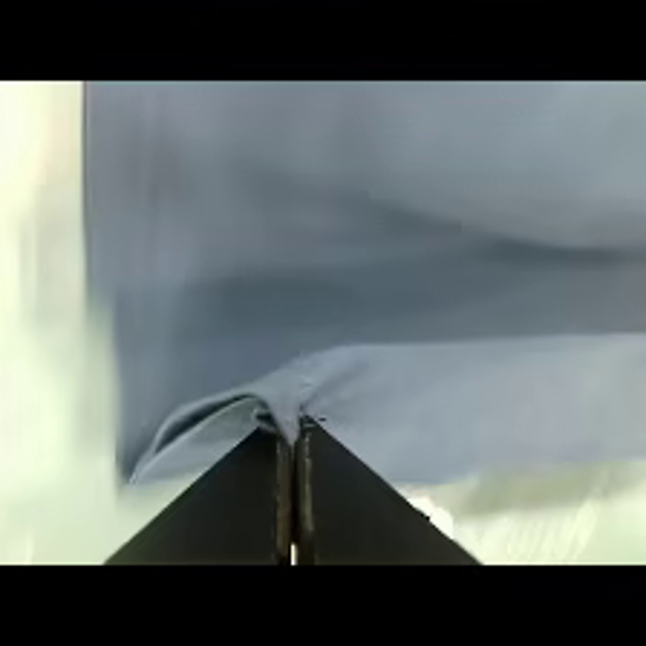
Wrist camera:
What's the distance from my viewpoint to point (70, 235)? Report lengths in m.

roughly 0.209 meters

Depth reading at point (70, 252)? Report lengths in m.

roughly 0.211 meters

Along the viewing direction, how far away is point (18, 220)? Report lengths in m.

roughly 0.202 meters

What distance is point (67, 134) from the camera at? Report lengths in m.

roughly 0.201 meters

